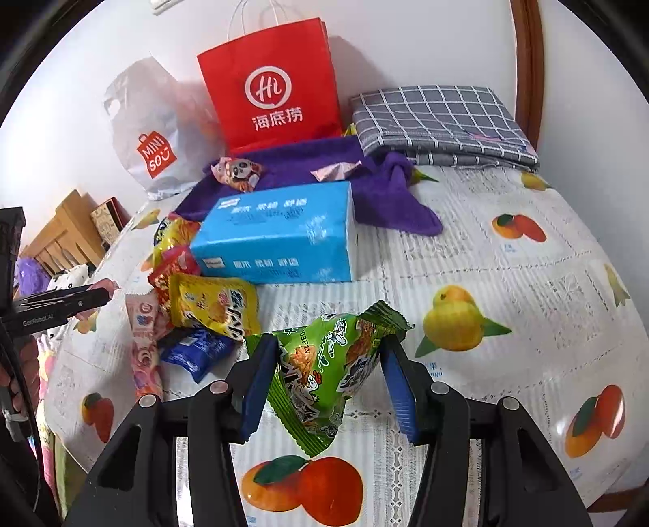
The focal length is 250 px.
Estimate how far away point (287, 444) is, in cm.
14.1
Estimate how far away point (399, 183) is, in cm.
26.8
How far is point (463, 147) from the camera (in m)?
0.310
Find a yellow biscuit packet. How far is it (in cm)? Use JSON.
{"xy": [215, 308], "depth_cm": 18.6}
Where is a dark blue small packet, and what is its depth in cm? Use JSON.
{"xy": [199, 351], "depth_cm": 17.4}
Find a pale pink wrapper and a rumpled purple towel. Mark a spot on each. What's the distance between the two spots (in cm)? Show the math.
Pale pink wrapper: at (335, 170), depth ≈ 33.1 cm
Rumpled purple towel: at (385, 195), depth ≈ 25.1 cm
Gap in the image plane ≈ 8.1 cm
Depth gap = 33.1 - 25.1 = 8.0 cm
Total distance = √(gap in the image plane² + depth gap²) = √(8.1² + 8.0²) = 11.4 cm
